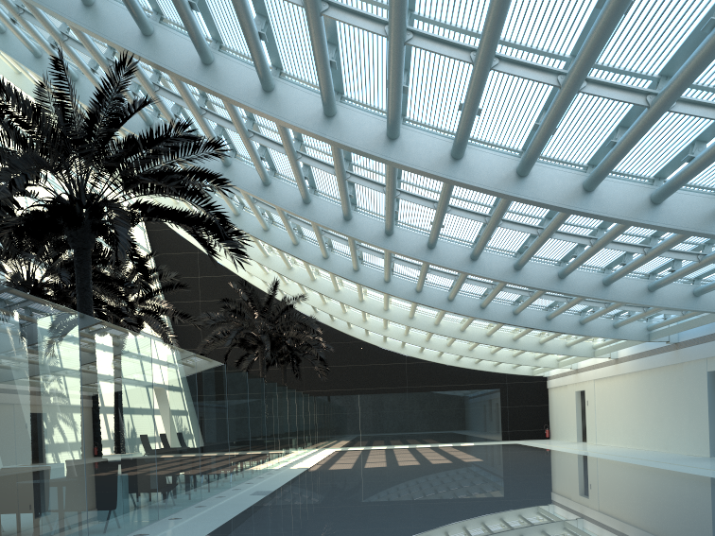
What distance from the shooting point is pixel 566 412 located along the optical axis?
38078 millimetres

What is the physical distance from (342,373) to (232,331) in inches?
528

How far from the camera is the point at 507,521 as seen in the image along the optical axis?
33.5 feet

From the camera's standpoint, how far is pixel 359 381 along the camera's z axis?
4235 centimetres

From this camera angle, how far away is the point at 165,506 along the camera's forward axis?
465 inches

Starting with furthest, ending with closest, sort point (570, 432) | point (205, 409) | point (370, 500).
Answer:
point (570, 432) > point (205, 409) > point (370, 500)

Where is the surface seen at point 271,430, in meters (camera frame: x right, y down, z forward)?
(-2.54, 4.77, 24.03)

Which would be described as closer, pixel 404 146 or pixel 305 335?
pixel 404 146

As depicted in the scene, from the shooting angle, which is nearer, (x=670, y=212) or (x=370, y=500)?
(x=670, y=212)

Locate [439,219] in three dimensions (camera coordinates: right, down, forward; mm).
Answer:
(1508, -855, 15686)

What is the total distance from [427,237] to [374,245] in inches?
45.3

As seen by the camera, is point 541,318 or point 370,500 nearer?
point 370,500

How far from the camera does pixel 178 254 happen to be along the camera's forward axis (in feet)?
144

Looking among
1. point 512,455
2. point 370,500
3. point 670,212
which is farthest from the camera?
point 512,455

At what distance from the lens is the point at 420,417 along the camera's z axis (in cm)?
4065

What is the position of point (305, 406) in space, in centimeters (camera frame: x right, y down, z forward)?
(-225, 586, 3497)

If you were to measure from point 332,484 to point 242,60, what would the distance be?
913 centimetres

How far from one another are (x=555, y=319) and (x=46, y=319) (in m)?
18.0

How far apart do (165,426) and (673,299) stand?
445 inches

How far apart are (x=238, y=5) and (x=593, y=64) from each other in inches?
159

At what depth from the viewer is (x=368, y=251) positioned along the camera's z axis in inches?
844

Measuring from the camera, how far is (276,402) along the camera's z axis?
25.5 m

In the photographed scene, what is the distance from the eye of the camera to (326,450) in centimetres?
3886
